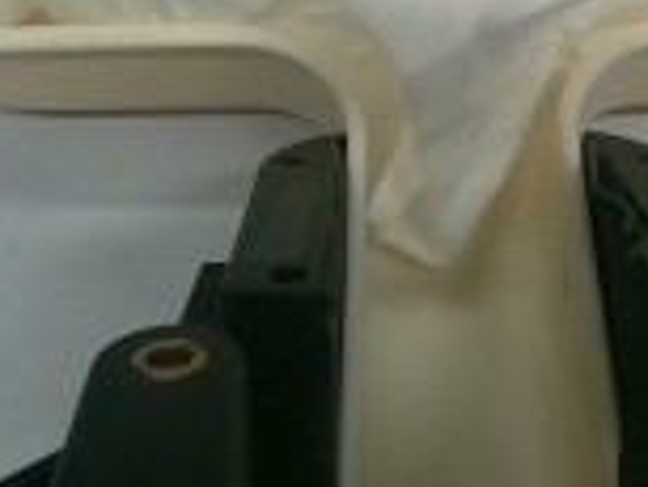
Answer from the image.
I'm checking: the surface at [277, 116] further than 17 centimeters from the camera?
no
What is the depth value of the surface at [569, 480]?
approx. 8.5 centimeters
Let me know the depth of the surface at [336, 484].
approx. 7.9 centimeters
Say how far the surface at [514, 57] is from the surface at [86, 357].
approx. 6.6 centimeters
Is the surface at [86, 357] or the surface at [459, 141] the nearer one?
the surface at [459, 141]
Let me know the depth of the surface at [501, 196].
approx. 10.2 centimeters
Measure the surface at [501, 196] to the surface at [277, 116], straight line.
approx. 3.2 centimeters
